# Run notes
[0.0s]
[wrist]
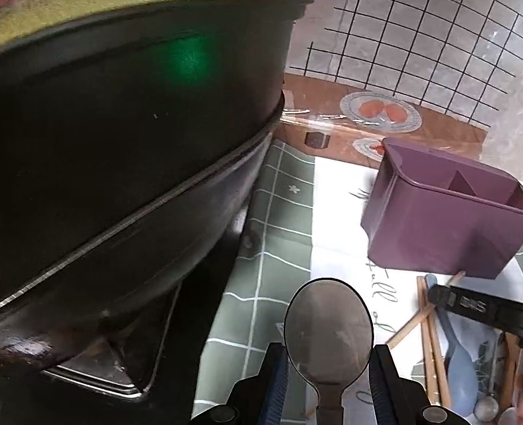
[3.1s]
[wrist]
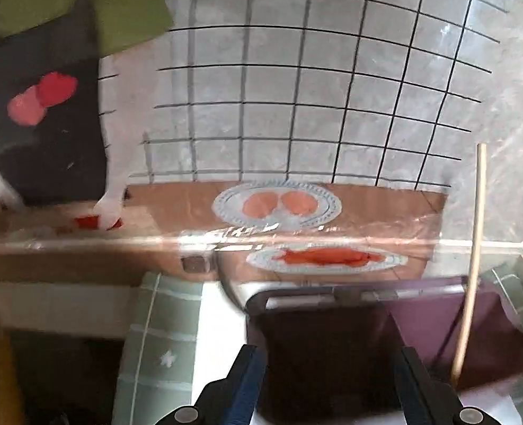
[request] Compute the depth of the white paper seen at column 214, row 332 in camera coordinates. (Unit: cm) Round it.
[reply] 29
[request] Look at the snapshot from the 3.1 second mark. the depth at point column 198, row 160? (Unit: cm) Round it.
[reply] 28
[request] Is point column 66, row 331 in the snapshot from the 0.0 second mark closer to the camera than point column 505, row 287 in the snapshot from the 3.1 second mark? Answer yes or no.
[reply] Yes
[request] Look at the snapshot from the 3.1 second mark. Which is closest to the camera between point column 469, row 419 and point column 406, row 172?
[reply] point column 469, row 419
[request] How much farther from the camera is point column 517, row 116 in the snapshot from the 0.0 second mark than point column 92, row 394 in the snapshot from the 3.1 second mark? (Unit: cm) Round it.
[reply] 14
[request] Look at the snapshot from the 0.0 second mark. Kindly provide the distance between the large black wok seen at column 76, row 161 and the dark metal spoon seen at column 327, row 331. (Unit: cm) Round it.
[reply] 10
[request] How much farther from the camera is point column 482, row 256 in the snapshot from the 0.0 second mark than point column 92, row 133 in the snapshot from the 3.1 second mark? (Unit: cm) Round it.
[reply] 4
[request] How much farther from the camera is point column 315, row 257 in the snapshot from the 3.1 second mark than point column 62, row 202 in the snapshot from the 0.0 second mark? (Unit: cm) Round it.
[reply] 24
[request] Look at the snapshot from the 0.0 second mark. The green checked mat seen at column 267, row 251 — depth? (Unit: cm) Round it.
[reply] 30
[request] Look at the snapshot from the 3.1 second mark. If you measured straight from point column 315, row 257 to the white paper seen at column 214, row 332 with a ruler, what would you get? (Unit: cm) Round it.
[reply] 12
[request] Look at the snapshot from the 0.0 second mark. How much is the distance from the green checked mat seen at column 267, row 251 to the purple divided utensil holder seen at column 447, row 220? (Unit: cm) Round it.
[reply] 17
